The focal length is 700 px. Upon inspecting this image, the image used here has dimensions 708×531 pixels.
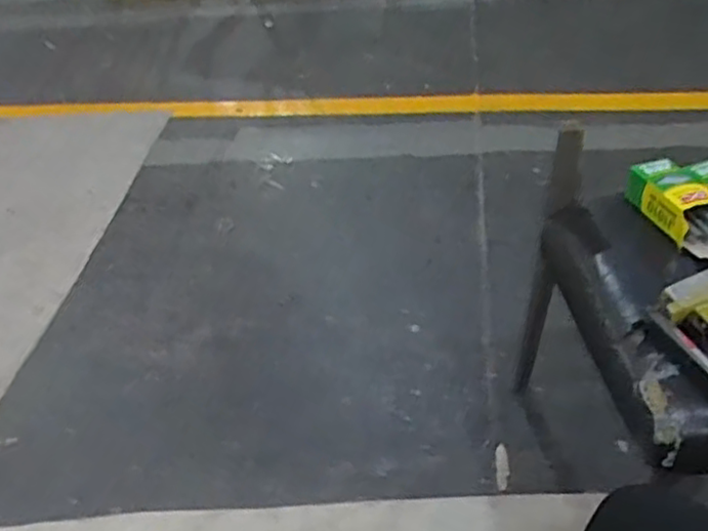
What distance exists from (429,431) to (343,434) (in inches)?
6.16

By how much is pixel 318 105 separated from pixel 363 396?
1.37 m

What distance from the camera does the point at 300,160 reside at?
2129 millimetres

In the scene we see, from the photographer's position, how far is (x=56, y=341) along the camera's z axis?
155.4cm

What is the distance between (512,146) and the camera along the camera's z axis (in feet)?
6.58

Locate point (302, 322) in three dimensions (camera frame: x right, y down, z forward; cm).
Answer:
(-11.2, 12.4, 153.9)

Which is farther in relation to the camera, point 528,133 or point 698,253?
point 528,133

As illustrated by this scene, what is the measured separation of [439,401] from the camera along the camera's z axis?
4.407ft

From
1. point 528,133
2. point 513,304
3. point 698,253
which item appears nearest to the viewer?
point 698,253

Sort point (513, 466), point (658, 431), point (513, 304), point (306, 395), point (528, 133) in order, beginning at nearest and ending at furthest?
point (658, 431) < point (513, 466) < point (306, 395) < point (513, 304) < point (528, 133)

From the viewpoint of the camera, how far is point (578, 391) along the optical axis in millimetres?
1184

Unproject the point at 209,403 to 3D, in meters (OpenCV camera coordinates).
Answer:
(-0.290, 0.277, 1.418)

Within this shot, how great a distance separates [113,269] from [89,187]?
44.7 cm

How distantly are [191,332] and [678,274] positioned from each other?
1047mm

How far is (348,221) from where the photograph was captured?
1821 millimetres

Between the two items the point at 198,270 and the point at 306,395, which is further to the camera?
the point at 198,270

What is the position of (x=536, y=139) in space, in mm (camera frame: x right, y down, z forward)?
(513, -353, 1954)

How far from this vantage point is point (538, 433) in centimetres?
126.8

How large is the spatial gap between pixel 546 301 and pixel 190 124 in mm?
1395

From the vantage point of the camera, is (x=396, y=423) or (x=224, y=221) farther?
(x=224, y=221)

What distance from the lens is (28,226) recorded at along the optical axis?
75.26 inches

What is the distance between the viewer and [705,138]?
190.8 centimetres

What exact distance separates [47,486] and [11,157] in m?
1.19
